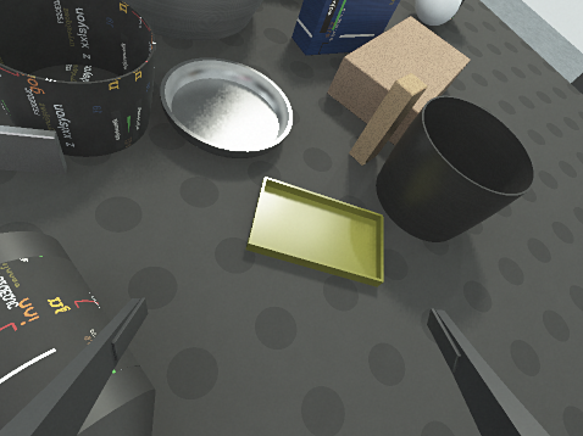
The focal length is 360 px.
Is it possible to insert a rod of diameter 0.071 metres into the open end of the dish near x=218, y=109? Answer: Yes.
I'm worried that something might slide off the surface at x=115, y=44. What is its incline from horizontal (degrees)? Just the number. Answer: 86
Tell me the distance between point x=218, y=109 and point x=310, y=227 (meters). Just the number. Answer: 0.136
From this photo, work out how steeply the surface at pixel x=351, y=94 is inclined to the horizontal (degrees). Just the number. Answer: 90
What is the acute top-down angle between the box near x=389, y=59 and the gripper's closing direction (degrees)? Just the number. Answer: 55
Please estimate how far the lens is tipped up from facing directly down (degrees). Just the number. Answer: 38
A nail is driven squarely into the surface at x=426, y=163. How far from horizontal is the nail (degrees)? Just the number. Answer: 1
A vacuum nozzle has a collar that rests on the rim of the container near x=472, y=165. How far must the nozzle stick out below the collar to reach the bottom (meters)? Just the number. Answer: 0.077
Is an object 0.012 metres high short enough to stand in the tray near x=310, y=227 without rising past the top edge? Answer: No.
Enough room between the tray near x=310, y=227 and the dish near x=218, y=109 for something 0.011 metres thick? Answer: Yes.
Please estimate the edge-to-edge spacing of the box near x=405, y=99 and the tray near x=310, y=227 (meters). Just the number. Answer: 0.061
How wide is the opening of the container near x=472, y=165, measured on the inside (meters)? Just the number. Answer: 0.102
